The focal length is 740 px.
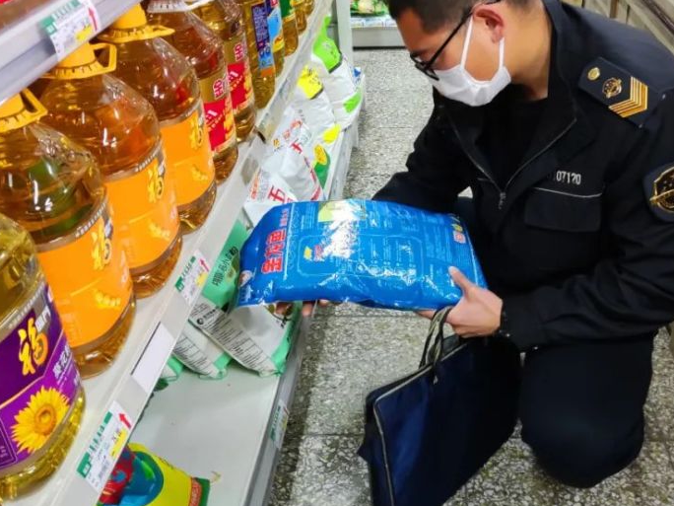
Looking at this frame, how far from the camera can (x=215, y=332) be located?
6.01 feet

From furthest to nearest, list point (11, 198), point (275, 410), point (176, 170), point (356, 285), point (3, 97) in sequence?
point (275, 410), point (356, 285), point (176, 170), point (11, 198), point (3, 97)

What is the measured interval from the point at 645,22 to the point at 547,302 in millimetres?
1522

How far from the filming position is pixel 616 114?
1.41 m

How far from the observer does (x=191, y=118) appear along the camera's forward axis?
1.20 meters

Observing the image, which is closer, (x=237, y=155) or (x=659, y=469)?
(x=237, y=155)

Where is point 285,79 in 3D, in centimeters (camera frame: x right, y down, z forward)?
(-14, -49, 206)

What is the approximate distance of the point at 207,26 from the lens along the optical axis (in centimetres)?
146

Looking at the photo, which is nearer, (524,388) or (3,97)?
(3,97)

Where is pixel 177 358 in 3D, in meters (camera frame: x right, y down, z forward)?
(-0.40, 0.27, 1.91)

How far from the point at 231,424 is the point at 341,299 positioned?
1.63ft

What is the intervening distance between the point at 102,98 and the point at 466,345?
985 mm

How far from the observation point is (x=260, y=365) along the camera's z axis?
1915 mm

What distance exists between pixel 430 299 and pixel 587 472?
0.62 metres

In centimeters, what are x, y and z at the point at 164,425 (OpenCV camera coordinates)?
(-42, 42, 184)

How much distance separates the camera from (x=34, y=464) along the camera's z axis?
0.83 m

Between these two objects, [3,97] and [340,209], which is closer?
[3,97]

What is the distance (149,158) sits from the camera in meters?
1.03

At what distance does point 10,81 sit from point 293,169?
5.35 feet

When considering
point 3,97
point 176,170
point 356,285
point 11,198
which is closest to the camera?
point 3,97

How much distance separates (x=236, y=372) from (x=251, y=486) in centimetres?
36

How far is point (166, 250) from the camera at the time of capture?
1.15 metres

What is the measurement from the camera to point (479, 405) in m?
1.80
